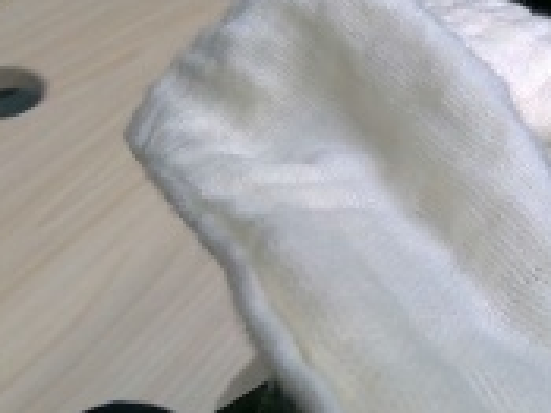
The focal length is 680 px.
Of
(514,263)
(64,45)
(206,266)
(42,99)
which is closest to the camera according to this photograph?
(514,263)

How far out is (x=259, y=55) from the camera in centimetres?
9.2

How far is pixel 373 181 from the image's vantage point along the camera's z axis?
82 mm

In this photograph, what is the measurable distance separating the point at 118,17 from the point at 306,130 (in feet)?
1.489

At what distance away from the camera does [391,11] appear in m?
0.085

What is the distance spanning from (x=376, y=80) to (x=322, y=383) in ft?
0.125

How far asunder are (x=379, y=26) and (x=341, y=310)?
3.7 centimetres

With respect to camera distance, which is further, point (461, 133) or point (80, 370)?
point (80, 370)

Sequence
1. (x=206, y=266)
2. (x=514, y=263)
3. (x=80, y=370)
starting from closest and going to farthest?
(x=514, y=263) → (x=80, y=370) → (x=206, y=266)

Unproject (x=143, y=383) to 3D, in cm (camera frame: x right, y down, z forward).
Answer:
(-5.6, 7.8, 32.7)

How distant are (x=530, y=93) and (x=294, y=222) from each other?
0.141 ft

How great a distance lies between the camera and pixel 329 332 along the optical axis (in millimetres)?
69

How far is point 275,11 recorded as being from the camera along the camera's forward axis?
0.093 metres

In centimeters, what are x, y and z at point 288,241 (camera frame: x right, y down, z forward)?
(0.2, 0.4, 7.7)

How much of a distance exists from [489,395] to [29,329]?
1.021 feet

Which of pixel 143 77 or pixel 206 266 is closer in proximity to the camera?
pixel 206 266

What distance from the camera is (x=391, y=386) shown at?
0.065m

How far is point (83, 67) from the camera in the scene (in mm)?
470

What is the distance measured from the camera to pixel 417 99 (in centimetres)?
8.2

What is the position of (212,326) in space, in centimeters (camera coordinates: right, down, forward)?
(-2.8, 5.7, 34.6)

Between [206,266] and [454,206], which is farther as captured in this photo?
[206,266]

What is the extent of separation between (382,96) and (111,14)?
1.514ft

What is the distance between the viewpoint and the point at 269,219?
0.261 ft
